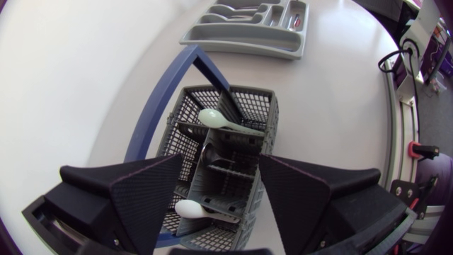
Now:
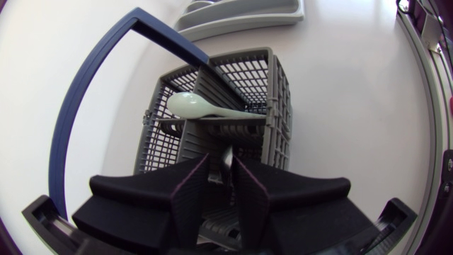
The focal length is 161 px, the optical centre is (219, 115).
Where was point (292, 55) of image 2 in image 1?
[285, 86]
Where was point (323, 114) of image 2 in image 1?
[299, 136]
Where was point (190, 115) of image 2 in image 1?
[213, 125]
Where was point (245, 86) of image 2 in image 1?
[248, 108]
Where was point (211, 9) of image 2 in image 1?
[225, 27]
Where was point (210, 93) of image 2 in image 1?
[224, 110]
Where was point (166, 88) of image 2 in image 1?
[186, 97]
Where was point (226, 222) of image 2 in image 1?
[225, 202]
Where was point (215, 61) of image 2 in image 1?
[233, 89]
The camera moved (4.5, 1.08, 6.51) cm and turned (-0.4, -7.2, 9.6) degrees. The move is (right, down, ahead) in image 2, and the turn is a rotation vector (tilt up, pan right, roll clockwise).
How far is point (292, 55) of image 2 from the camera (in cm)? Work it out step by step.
Same point in image 1: (285, 86)
Lens distortion: too large to triangulate
Depth by eye: about 23.6 cm
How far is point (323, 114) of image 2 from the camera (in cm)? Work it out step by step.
Same point in image 1: (299, 136)
Lens distortion: too large to triangulate
Depth by eye: about 18.2 cm
